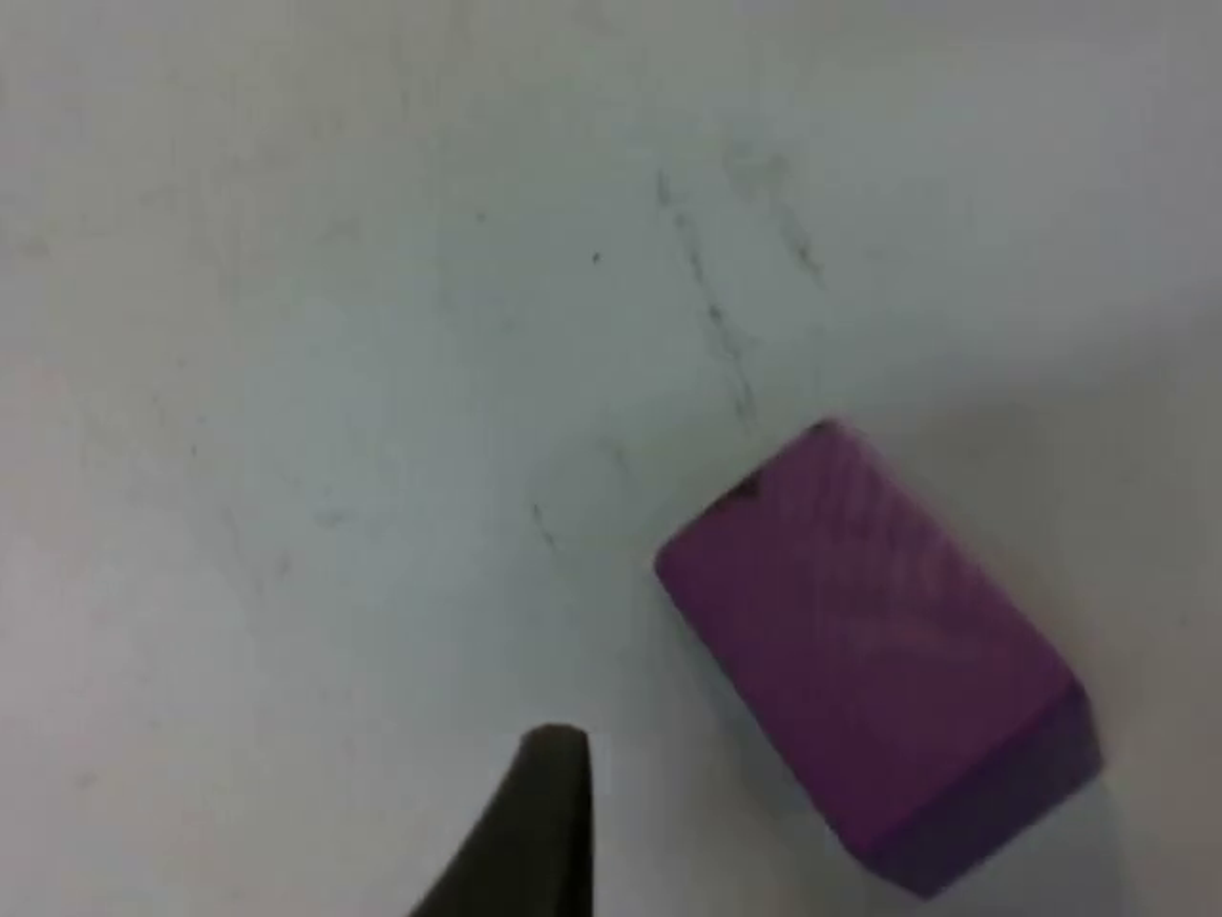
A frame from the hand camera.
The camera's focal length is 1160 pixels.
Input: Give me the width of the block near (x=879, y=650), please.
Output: About 30 millimeters.
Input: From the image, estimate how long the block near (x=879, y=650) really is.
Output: About 55 millimeters.
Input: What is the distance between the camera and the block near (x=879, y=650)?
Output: About 127 millimeters.
